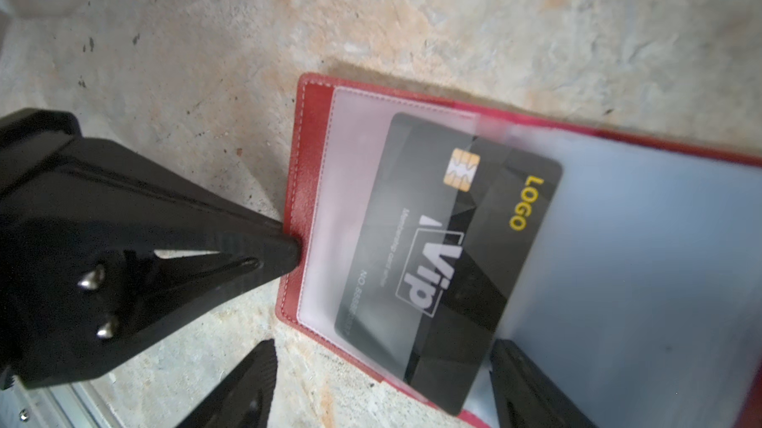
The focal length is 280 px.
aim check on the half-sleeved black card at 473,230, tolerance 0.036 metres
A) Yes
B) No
B
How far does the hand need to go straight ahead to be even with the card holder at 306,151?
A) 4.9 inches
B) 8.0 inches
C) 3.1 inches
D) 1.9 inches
D
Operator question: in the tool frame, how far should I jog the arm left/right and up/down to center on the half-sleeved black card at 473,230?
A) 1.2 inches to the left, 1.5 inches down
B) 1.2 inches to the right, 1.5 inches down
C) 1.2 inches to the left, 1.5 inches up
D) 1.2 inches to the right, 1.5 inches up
D
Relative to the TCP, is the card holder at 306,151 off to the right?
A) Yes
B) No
B
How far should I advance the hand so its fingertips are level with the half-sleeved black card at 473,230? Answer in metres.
0.014 metres.
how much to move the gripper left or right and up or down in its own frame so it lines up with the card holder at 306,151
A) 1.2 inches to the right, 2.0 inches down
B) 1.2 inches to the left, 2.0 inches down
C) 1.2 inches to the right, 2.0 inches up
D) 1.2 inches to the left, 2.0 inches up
D
